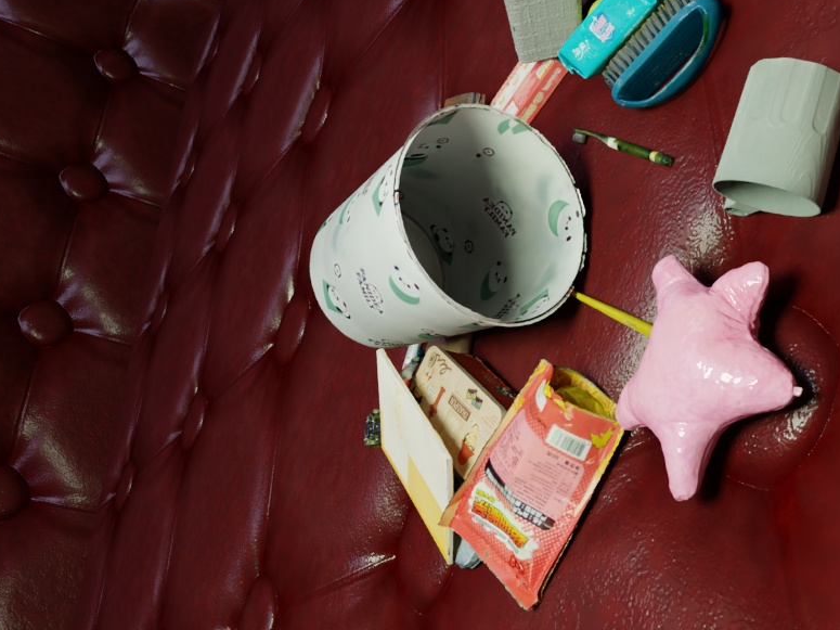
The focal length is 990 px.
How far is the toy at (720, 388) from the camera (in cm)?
78.1
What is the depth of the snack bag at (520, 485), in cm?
93.7
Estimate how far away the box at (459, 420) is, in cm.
107.1
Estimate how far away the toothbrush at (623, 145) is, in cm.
104.0
